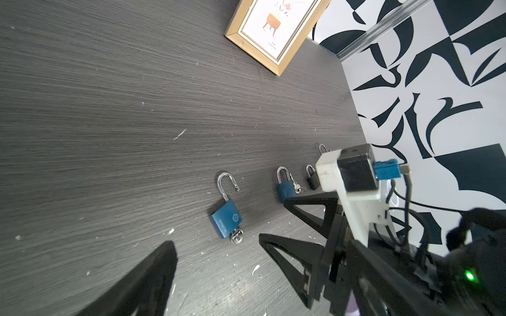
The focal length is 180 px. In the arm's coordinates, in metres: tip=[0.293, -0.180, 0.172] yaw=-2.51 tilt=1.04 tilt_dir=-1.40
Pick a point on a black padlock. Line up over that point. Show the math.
Black padlock: at (311, 178)
Going straight down, the gripper lands at: (177, 243)
Error right in the image ~ 0.256 m
Error up in the image ~ 0.114 m
Image right, in the arm's axes = (cos(yaw), sin(yaw)) = (cos(-2.51), sin(-2.51)) = (-0.807, -0.590)
Image up, in the arm's axes = (-sin(yaw), cos(yaw)) = (0.590, -0.807)
Move = error right * image right + error up * image up = 0.256 * (-0.807, -0.590) + 0.114 * (0.590, -0.807) = (-0.139, -0.243) m
New position = tip + move = (0.293, -0.180) + (-0.139, -0.243) = (0.154, -0.423) m
Distance to move = sqrt((-0.139)**2 + (-0.243)**2) = 0.280 m
Lined up before the move (within 0.02 m)? 0.280 >= 0.02, so no
